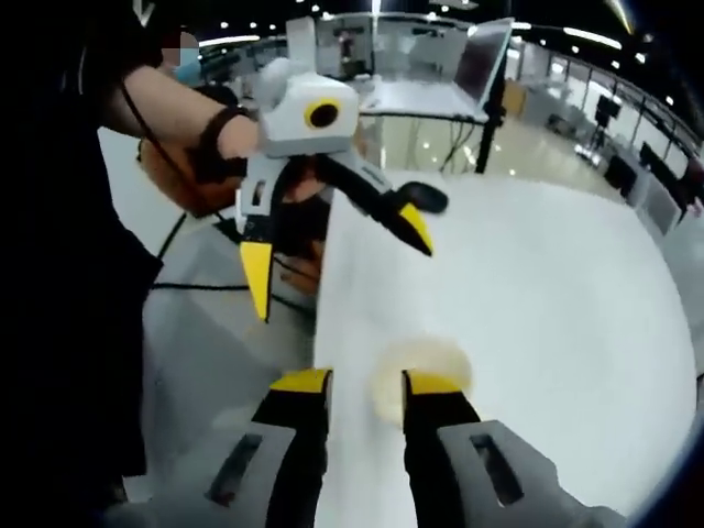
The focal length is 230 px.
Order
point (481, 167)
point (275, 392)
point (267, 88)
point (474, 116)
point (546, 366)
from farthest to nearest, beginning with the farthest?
point (481, 167) → point (474, 116) → point (546, 366) → point (267, 88) → point (275, 392)

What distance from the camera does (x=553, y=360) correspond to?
221 mm

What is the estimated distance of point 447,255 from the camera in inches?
13.24

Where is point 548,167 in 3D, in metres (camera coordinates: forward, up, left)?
(2.242, 1.377, -2.529)

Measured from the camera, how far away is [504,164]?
219.5 cm

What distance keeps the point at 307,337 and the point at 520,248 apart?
14.63 inches

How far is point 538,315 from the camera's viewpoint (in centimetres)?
26.4

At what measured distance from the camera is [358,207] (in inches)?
8.65

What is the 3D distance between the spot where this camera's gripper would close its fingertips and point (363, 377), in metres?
0.131

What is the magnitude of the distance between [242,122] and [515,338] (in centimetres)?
41.0

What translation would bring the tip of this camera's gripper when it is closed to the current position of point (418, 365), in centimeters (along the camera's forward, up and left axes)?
(2.4, -1.3, -2.7)

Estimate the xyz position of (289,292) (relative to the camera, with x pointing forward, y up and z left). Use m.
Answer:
(0.296, -0.032, 0.097)

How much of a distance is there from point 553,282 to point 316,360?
1.254ft

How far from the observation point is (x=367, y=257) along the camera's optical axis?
0.342 meters

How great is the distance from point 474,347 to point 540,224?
318 mm

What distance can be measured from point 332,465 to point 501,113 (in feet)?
2.546

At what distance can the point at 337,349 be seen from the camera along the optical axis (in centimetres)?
26.2

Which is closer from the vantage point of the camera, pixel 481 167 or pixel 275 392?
pixel 275 392

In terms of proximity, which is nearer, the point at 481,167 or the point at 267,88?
the point at 267,88

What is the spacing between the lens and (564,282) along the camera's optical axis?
0.956ft

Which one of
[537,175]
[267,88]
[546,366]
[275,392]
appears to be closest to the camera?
[275,392]

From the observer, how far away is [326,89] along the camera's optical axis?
12.8 centimetres

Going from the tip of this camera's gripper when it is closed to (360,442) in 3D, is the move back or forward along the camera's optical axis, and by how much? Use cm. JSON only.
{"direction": "forward", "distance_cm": 6.7}

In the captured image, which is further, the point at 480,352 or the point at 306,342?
the point at 306,342

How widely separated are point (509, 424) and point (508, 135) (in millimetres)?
4025

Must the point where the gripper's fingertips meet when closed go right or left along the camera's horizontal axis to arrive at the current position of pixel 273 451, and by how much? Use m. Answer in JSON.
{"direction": "left", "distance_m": 0.037}

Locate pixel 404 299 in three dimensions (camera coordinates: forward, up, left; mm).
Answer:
(297, -41, -52)
